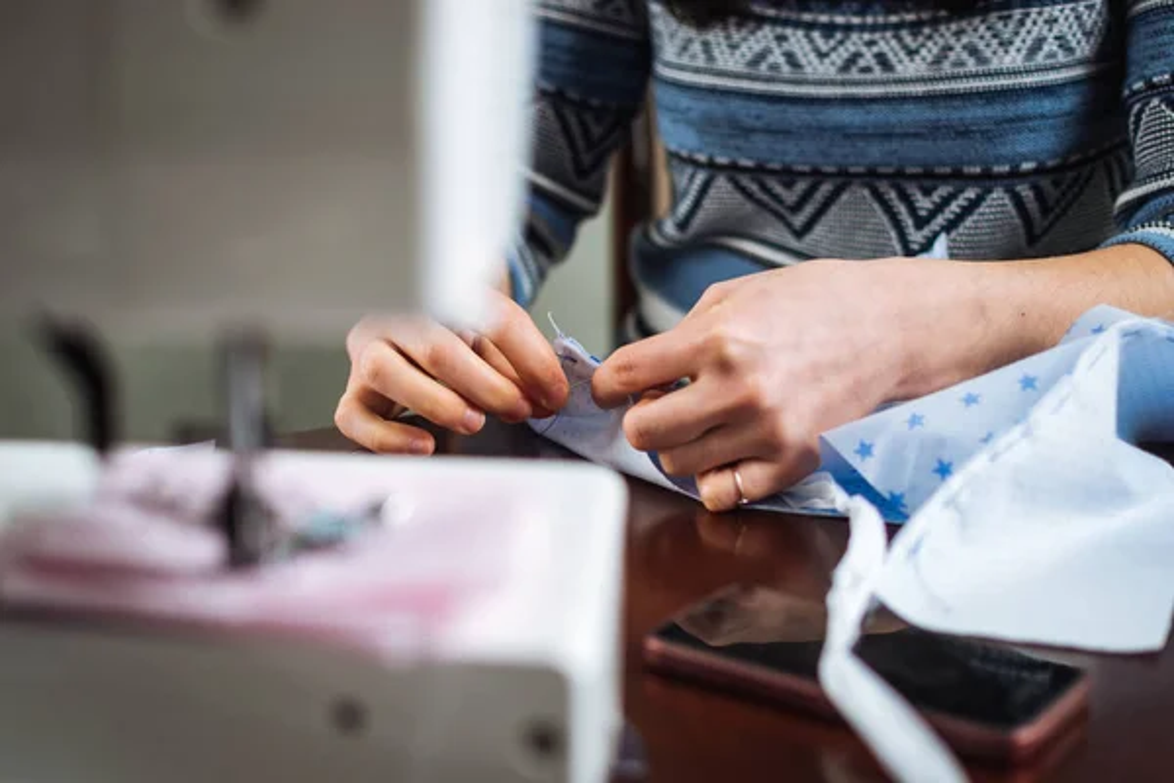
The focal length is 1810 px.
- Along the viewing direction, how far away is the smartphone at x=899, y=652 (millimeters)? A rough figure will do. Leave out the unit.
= 587
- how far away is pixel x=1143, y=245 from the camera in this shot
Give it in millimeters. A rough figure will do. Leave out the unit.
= 824
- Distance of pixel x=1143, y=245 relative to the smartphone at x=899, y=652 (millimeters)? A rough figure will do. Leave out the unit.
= 320
